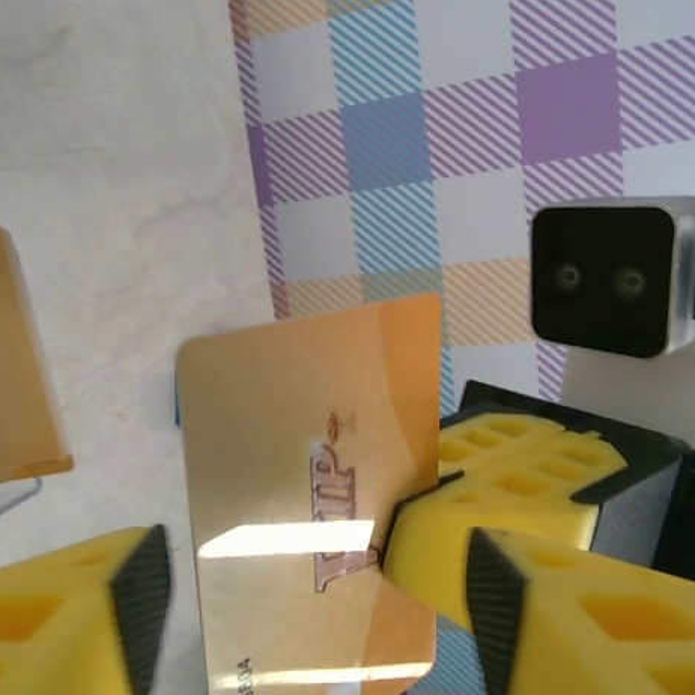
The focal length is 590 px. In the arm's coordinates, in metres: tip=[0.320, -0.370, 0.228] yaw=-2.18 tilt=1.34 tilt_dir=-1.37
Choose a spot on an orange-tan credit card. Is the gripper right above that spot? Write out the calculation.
Orange-tan credit card: at (307, 485)
Going straight down, the gripper lands at: (241, 559)
Gap right in the picture ≈ 0.005 m
Gap up in the picture ≈ 0.012 m
Picture right, in the arm's axes = (cos(yaw), sin(yaw)) = (cos(-2.18), sin(-2.18)) = (-0.572, -0.820)
Picture up, in the arm's axes = (-sin(yaw), cos(yaw)) = (0.820, -0.572)
Move = gap right × picture right + gap up × picture up = 0.005 × (-0.572, -0.820) + 0.012 × (0.820, -0.572) = (0.007, -0.011) m
New position = tip + move = (0.320, -0.370) + (0.007, -0.011) = (0.327, -0.381) m
Distance to move = √(0.007² + (-0.011)²) = 0.013 m
Lined up (within 0.02 m)? 0.013 < 0.02, so yes
